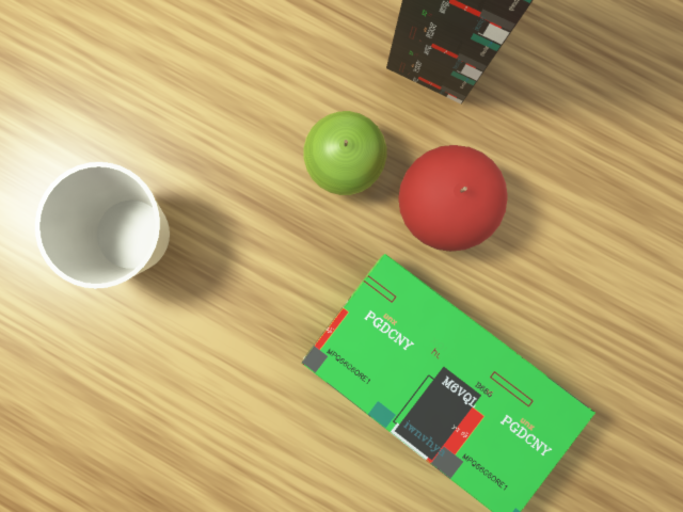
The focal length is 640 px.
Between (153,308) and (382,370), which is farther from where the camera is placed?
(153,308)

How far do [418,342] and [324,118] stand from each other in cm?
17.5

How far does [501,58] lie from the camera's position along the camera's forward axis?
0.51 metres

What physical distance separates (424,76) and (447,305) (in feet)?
0.57

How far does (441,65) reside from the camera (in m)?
0.46

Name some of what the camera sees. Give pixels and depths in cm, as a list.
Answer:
- cup (100, 225): 49.6 cm
- box (447, 387): 45.8 cm

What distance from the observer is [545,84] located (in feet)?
1.67

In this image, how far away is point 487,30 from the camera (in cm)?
37.8

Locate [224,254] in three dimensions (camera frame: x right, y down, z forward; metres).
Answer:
(-0.092, -0.001, 0.500)

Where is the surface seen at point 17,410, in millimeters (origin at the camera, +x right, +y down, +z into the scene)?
(-256, 122, 491)

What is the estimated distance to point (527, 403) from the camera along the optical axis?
45.8 centimetres

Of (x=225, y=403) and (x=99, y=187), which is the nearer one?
(x=99, y=187)

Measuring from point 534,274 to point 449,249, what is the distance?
8.5cm

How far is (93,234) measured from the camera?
1.607 feet

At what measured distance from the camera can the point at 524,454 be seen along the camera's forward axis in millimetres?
456

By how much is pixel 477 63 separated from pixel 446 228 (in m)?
0.11

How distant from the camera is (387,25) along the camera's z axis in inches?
20.12
